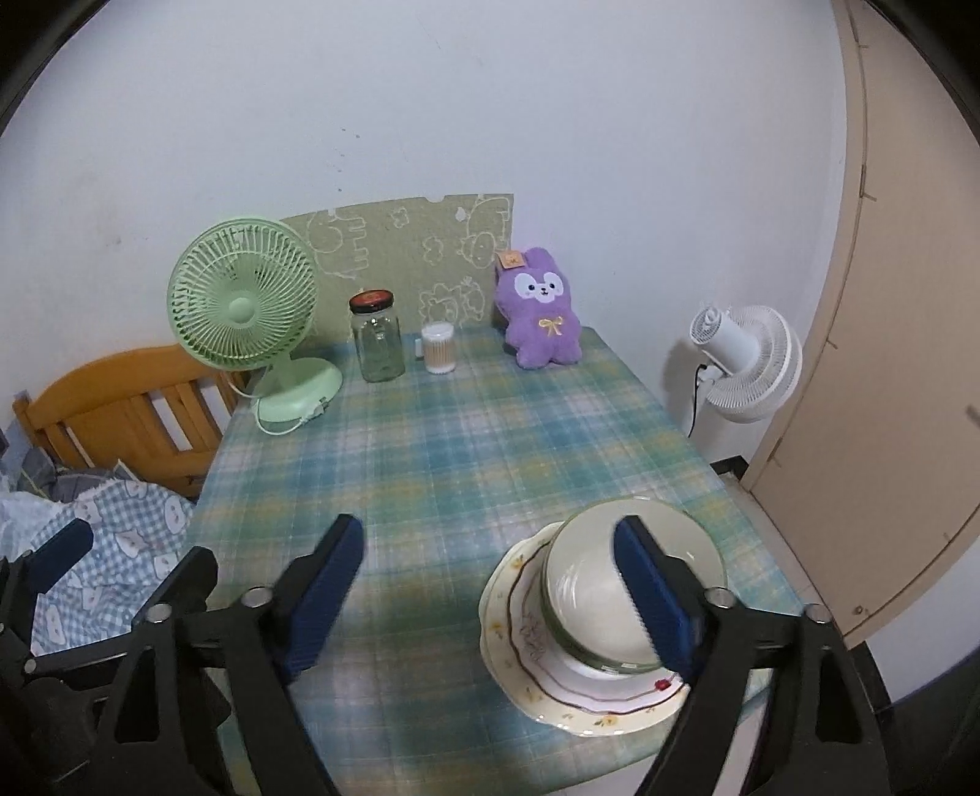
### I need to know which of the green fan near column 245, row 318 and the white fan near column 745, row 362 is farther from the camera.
white fan

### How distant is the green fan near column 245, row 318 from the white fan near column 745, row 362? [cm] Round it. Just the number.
91

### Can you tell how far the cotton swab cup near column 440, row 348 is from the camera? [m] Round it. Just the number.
0.60

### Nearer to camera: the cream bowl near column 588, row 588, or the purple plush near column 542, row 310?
cream bowl

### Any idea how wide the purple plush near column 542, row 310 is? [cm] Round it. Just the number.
13

